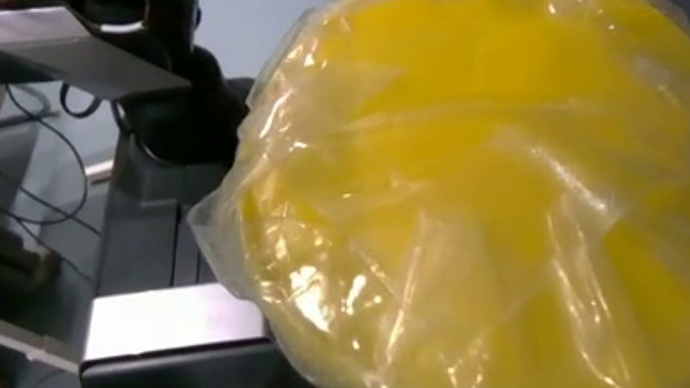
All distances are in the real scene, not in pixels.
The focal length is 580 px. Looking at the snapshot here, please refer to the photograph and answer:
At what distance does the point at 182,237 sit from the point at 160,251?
19 millimetres

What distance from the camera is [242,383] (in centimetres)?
43.9

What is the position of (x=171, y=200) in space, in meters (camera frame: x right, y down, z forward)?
(-0.140, 0.006, 0.503)

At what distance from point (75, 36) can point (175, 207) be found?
0.158m

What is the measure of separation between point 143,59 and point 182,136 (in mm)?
91

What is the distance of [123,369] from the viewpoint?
440 mm

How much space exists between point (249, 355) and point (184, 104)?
195mm

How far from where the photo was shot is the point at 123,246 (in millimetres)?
490

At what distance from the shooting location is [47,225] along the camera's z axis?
1.737 metres

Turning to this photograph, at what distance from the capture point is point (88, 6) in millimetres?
377

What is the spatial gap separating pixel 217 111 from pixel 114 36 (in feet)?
0.355

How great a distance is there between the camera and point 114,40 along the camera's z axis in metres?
0.391

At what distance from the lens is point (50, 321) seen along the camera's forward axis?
155.2 centimetres

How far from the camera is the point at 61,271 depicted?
163.2 cm

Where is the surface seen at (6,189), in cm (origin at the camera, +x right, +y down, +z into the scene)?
(-98.2, -1.1, 186.1)

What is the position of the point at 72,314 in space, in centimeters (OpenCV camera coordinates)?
(-66.9, 30.0, 154.3)

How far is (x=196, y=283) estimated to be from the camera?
464 mm
